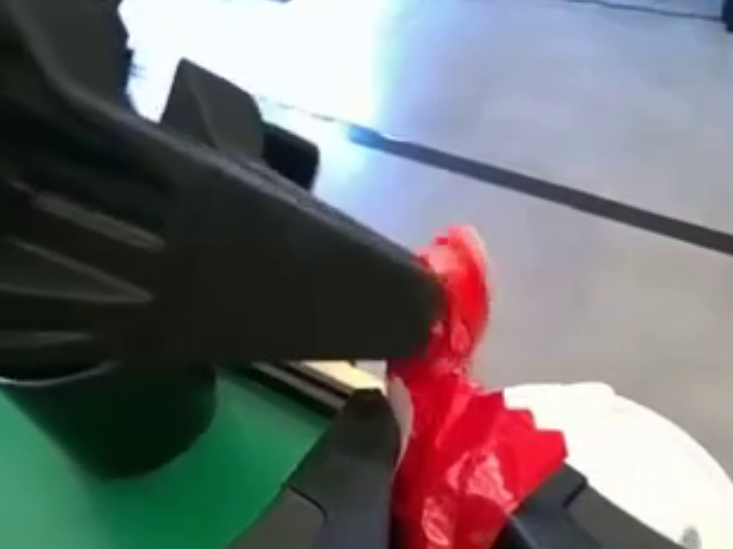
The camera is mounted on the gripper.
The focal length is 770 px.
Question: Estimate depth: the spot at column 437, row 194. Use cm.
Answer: Its depth is about 211.4 centimeters.

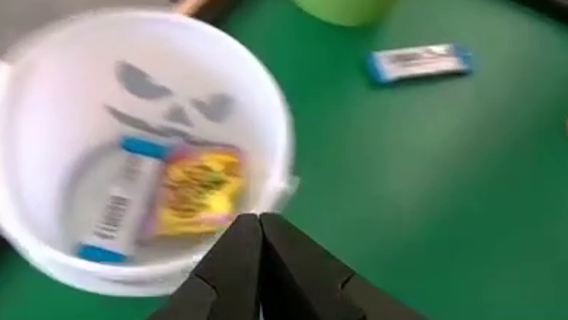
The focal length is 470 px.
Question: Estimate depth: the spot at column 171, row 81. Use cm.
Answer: Its depth is about 28.6 centimeters.

